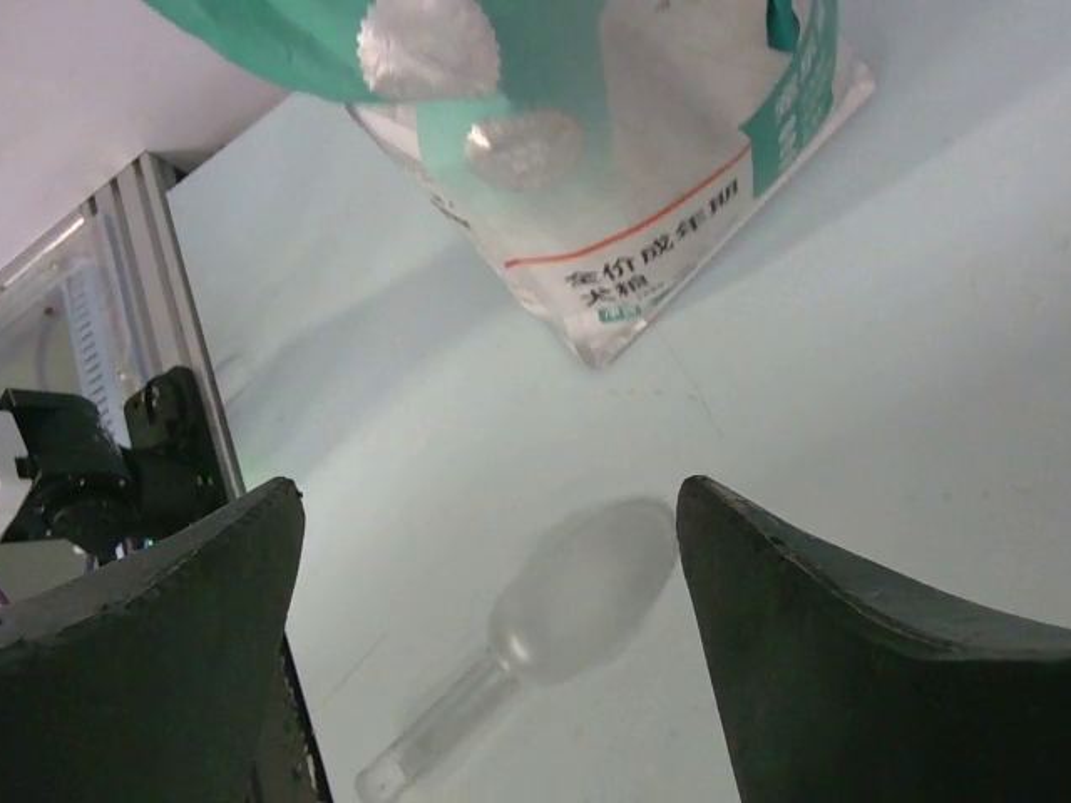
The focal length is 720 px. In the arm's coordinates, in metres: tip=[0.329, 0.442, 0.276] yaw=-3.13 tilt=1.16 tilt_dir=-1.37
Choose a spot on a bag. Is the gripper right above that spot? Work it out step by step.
Bag: at (599, 124)
Where the gripper would land: (698, 539)
Offset right in the image ≈ 0.008 m (measured in the arm's xy plane; from this camera angle, the point appears left of the landing spot)
Offset up in the image ≈ 0.133 m
Image right, in the arm's axes = (cos(yaw), sin(yaw)) = (cos(-3.13), sin(-3.13)) = (-1.000, -0.012)
Image up, in the arm's axes = (-sin(yaw), cos(yaw)) = (0.012, -1.000)
Move = offset right * image right + offset up * image up = 0.008 * (-1.000, -0.012) + 0.133 * (0.012, -1.000) = (-0.006, -0.133) m
New position = tip + move = (0.329, 0.442) + (-0.006, -0.133) = (0.323, 0.309) m
Length of the move = sqrt((-0.006)^2 + (-0.133)^2) = 0.133 m
Lined up (within 0.02 m)? 0.133 >= 0.02, so no
